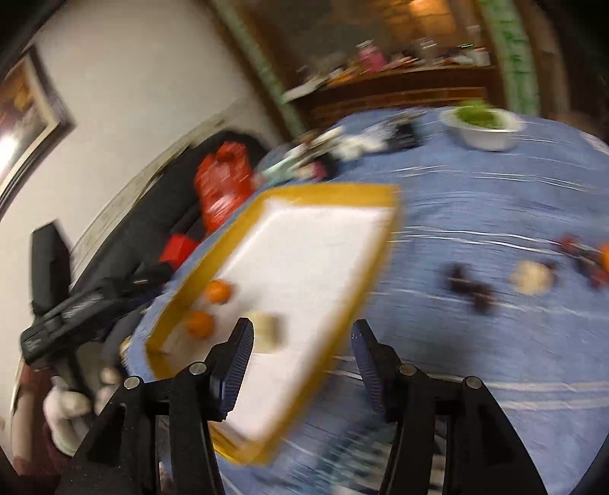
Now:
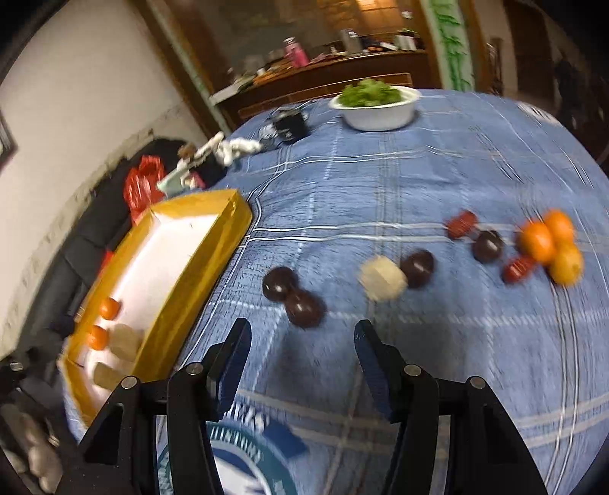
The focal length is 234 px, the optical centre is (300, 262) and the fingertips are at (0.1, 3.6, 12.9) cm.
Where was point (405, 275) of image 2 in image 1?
[551, 278]
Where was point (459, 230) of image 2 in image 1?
[569, 247]
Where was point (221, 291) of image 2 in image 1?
[390, 281]
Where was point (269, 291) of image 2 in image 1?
[454, 284]
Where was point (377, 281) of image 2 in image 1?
[532, 282]
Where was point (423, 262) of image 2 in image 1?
[553, 269]
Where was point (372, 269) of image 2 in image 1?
[525, 271]
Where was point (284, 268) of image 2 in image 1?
[460, 264]
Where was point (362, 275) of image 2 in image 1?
[517, 276]
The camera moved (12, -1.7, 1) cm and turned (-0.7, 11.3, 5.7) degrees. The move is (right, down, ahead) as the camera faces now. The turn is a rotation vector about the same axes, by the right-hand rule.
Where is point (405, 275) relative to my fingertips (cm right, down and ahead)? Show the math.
In image 1: (551, 278)
Lens distortion: too large to triangulate
Depth by eye ~ 14.0 cm
Right of the camera ~ 6.8 cm
Down from the camera ~ 0.8 cm
Offset = (right, down, depth) - fingertips = (6.8, 0.8, 14.0) - (0.1, 3.6, 12.9) = (6.7, -2.8, 1.1) cm
Would the fingertips close on that exact spot? no
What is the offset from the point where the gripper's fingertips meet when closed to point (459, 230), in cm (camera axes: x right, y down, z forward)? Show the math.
In image 1: (569, 247)
Lens distortion: too large to triangulate
Depth by eye ~ 14.9 cm
Right of the camera ~ 12.3 cm
Down from the camera ~ -2.5 cm
Offset = (right, down, depth) - fingertips = (12.3, -2.5, 14.9) - (0.1, 3.6, 12.9) = (12.2, -6.1, 2.0) cm
Would the fingertips close on that exact spot? no
